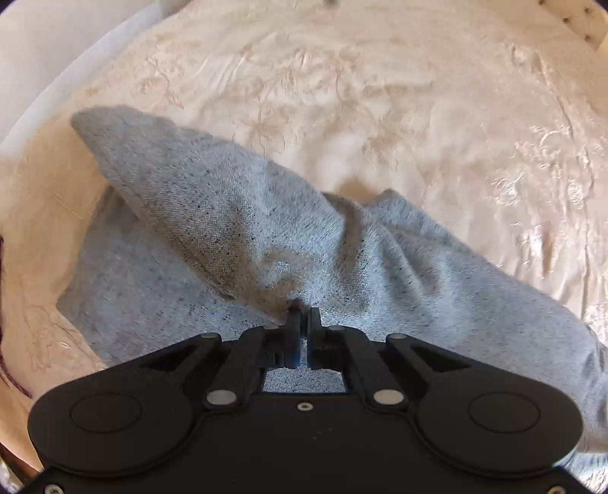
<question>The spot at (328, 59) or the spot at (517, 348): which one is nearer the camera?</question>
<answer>Measured from the camera, the closer of the spot at (328, 59) and the spot at (517, 348) is the spot at (517, 348).</answer>
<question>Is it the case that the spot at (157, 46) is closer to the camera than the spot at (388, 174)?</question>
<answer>no</answer>
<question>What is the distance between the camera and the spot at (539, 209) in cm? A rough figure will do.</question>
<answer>The estimated depth of the spot at (539, 209) from the camera is 28 cm.</answer>
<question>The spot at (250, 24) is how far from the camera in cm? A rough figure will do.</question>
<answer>The spot at (250, 24) sits 38 cm from the camera.</answer>
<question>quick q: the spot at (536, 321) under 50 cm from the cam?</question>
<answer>yes</answer>
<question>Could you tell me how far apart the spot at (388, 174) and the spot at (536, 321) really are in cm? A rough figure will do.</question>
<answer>Straight-line distance, the spot at (388, 174) to the spot at (536, 321): 24 cm.</answer>
